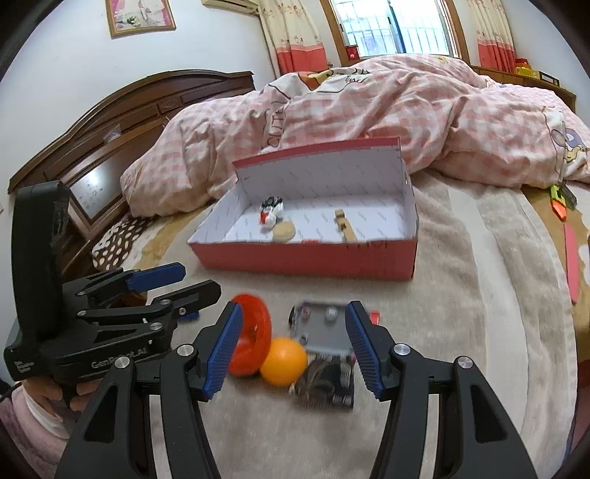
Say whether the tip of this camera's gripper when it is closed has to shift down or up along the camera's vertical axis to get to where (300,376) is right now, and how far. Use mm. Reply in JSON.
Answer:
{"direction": "down", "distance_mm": 57}

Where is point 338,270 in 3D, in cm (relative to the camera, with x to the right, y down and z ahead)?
(4.4, 2.3, 22.6)

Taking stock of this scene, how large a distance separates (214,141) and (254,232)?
254 mm

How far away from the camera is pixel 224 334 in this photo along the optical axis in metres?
0.088

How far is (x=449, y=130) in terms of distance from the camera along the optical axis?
0.854 feet

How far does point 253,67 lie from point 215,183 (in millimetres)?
2151

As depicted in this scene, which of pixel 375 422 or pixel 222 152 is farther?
pixel 222 152

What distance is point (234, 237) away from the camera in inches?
13.69

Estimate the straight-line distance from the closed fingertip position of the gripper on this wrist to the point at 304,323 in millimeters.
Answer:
68

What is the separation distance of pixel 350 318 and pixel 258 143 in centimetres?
43.1

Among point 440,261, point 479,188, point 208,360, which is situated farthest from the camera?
point 479,188

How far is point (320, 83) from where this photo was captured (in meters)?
0.391

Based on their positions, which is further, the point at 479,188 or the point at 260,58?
the point at 260,58

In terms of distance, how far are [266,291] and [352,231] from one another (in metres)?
0.122

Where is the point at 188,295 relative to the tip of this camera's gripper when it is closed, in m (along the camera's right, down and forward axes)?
(-0.075, -0.003, 0.014)

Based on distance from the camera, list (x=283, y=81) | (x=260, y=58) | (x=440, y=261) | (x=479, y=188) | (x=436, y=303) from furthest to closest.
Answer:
1. (x=260, y=58)
2. (x=283, y=81)
3. (x=479, y=188)
4. (x=440, y=261)
5. (x=436, y=303)

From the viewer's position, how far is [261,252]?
245 millimetres

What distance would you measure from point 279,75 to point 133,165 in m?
2.278

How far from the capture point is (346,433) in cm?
12.3

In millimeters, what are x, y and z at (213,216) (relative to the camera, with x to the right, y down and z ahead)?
(-127, -49, 336)

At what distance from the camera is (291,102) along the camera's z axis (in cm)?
38.3

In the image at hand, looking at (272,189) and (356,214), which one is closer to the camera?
(356,214)

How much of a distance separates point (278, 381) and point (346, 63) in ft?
9.927

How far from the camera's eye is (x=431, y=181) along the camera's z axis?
0.305 m

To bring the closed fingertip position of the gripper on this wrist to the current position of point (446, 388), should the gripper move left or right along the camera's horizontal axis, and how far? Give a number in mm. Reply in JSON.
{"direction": "right", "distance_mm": 55}

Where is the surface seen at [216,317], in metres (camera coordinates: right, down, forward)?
(-0.091, 0.081, 0.244)

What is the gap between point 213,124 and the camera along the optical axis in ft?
1.379
